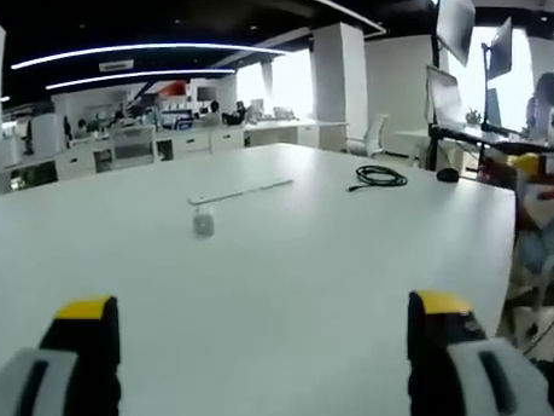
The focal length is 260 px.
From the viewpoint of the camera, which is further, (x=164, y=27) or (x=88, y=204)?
(x=164, y=27)

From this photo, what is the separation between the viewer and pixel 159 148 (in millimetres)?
2258

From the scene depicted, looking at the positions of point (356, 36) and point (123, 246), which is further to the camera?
point (356, 36)

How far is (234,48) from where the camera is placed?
5.189 metres

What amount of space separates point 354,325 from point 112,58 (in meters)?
6.561

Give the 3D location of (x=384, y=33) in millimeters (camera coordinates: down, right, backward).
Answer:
(-3565, 2360, -4087)

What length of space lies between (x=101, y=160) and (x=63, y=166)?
1.330 ft

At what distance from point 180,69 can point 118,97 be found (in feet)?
5.950

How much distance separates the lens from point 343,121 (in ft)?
14.049

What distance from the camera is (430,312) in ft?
0.254

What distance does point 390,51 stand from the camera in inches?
168.12

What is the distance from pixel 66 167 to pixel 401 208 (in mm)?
2417

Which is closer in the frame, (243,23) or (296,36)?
(243,23)

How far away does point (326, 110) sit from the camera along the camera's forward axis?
4553mm

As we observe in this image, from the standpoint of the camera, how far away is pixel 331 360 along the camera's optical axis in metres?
0.192

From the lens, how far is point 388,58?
4.375 metres

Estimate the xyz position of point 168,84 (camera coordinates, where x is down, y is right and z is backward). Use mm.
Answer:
(-3217, -2847, -5692)

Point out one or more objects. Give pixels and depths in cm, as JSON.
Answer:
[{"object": "thin pale strip", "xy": [244, 191], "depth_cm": 62.7}, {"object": "large white table", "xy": [326, 290], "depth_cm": 28.5}]
